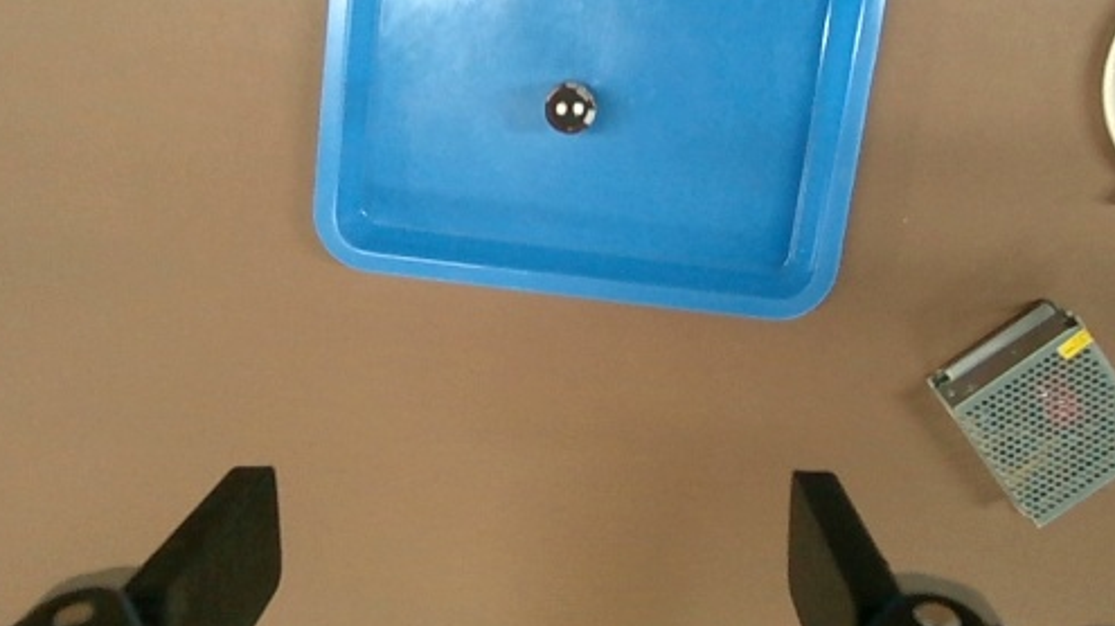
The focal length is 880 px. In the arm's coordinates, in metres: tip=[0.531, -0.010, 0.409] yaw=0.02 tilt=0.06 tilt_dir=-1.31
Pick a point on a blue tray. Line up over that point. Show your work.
Blue tray: pixel (703, 7)
Where the gripper would land: (564, 193)
Error right in the picture ≈ 0.091 m
Error up in the picture ≈ 0.118 m
Picture right, in the arm's axes = (cos(yaw), sin(yaw)) = (cos(0.02), sin(0.02)) = (1.000, 0.020)
Picture up, in the arm's axes = (-sin(yaw), cos(yaw)) = (-0.020, 1.000)
Move = error right × picture right + error up × picture up = 0.091 × (1.000, 0.020) + 0.118 × (-0.020, 1.000) = (0.089, 0.120) m
Target = tip + move = (0.531, -0.010) + (0.089, 0.120) = (0.620, 0.110) m
Length of the move = √(0.089² + 0.120²) = 0.149 m
Lined up to begin with (within 0.02 m)? 0.149 ≥ 0.02, so no
